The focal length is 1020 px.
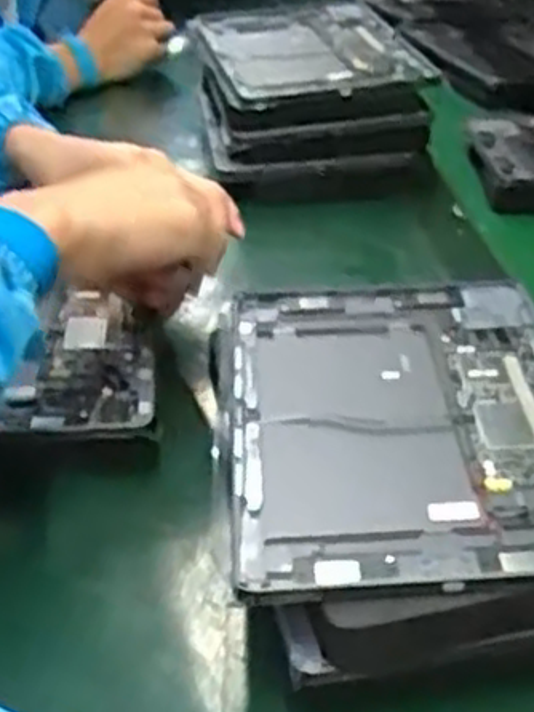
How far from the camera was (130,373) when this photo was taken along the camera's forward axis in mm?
582

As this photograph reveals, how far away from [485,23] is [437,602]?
1.140 m

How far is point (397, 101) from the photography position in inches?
34.20

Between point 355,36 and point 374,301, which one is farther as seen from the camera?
point 355,36

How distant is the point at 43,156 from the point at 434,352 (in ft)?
1.074

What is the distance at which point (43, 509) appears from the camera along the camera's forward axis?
524 mm

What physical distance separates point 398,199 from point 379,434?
0.408 m

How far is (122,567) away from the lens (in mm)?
476

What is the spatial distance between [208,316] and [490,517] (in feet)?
1.000

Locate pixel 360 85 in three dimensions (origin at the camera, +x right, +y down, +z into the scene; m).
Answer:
(0.079, -0.214, 0.876)

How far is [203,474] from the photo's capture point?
538 millimetres

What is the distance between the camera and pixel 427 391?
50.6 centimetres

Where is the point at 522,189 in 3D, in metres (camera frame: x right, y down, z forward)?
(0.211, -0.134, 0.860)

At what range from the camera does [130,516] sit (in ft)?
1.710

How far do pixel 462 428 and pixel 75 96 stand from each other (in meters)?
0.716

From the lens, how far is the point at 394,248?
80.4cm

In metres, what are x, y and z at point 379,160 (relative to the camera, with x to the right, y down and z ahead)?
(0.093, -0.153, 0.859)

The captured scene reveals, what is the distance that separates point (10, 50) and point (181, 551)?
69.7 cm

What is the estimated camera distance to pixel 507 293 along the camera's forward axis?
58.4 centimetres
